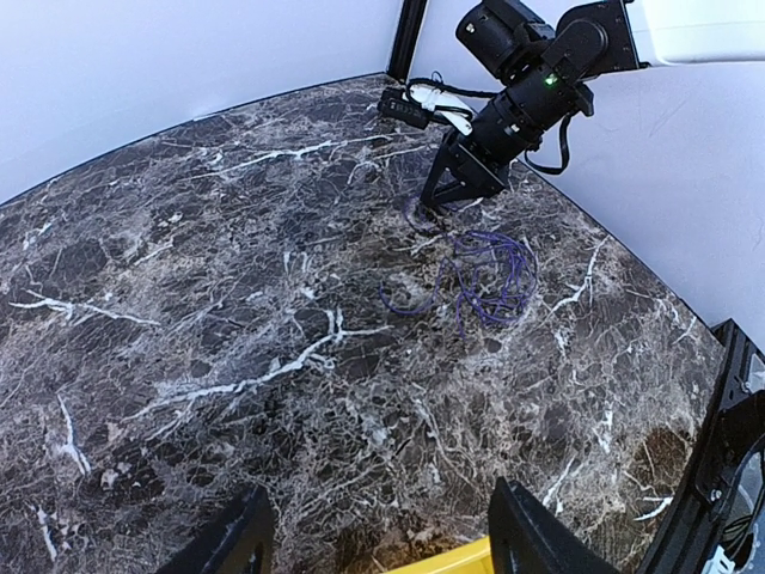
Q: how far left right up down to get on the yellow bin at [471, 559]
Tell me briefly.
A: I'd say 4.8cm to the right and 11.2cm down.
Q: How far forward must the end effector still travel before its fingertips come level with the yellow bin? Tell me briefly.
A: 4.2cm forward.
